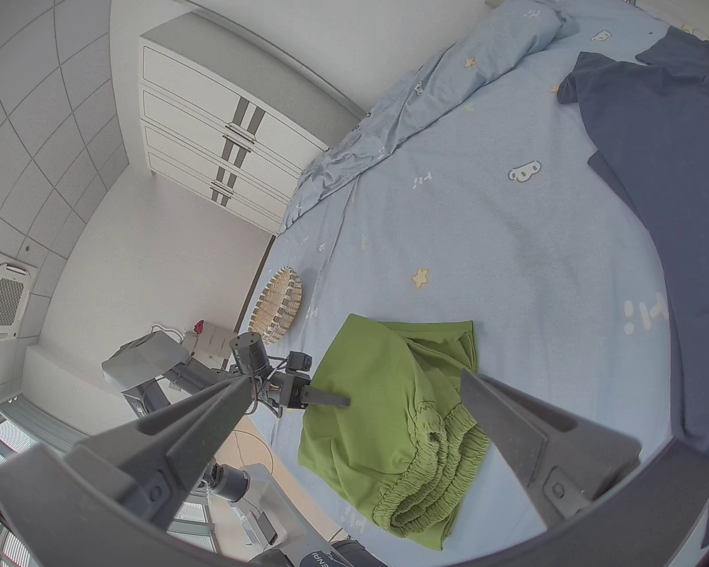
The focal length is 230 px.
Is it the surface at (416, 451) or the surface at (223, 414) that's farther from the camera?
the surface at (416, 451)
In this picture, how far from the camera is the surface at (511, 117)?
0.313 meters
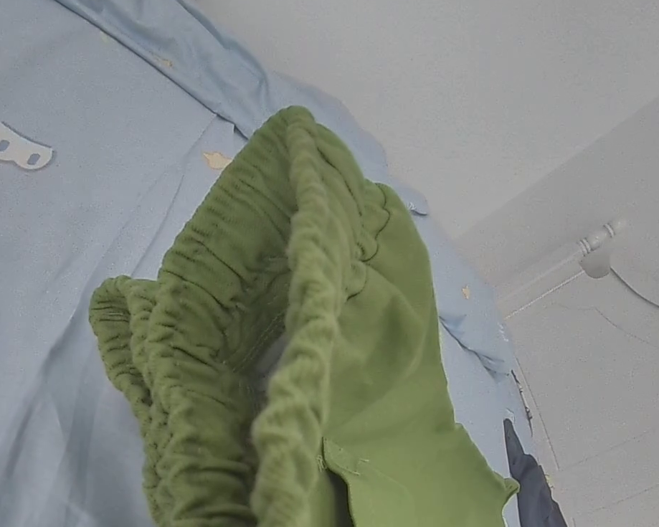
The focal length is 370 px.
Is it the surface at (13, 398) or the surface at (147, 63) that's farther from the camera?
the surface at (147, 63)
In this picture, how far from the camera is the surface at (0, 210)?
0.126 meters
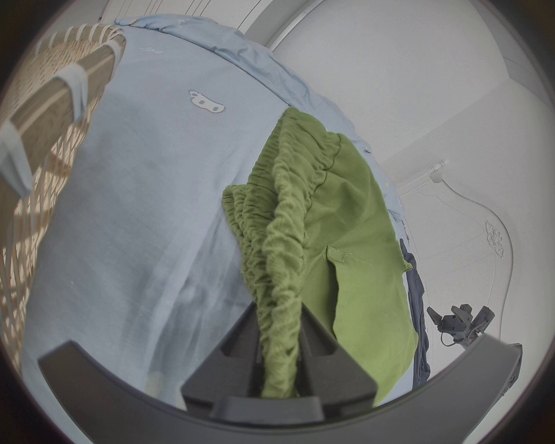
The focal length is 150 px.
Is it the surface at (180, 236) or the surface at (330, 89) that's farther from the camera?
the surface at (330, 89)
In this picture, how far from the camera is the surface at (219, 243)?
0.089 meters
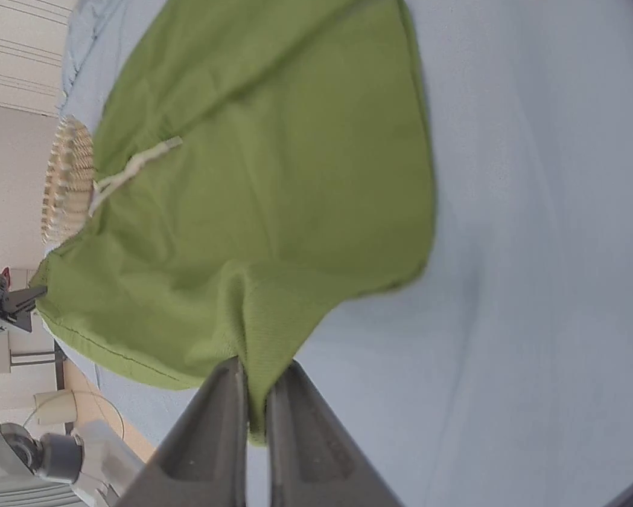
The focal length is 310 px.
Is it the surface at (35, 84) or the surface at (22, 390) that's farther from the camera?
the surface at (22, 390)
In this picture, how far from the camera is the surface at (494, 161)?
0.130 meters
